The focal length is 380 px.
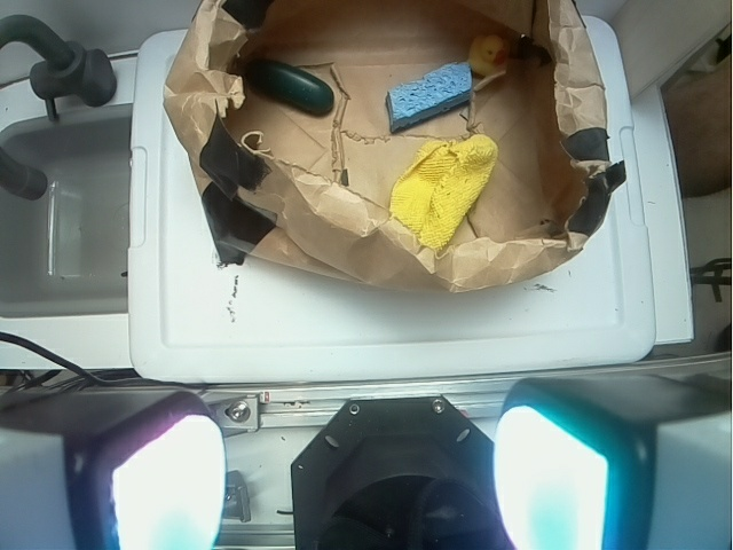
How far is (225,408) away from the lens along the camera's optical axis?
1.003 ft

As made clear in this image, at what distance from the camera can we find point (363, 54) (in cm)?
31.7

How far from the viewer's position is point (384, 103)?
0.314 m

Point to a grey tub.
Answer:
[63,224]

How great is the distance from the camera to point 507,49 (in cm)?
28.6

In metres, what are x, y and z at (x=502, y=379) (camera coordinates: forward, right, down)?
(0.301, 0.124, 0.080)

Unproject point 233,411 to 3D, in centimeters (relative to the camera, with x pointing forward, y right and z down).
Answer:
(30.5, -9.4, 10.7)

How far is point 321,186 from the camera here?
185mm

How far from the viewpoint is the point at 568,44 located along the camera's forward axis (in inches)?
7.51

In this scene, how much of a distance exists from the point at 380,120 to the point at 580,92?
15.9 centimetres

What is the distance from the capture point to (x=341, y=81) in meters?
0.319

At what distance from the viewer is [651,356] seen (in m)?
0.307
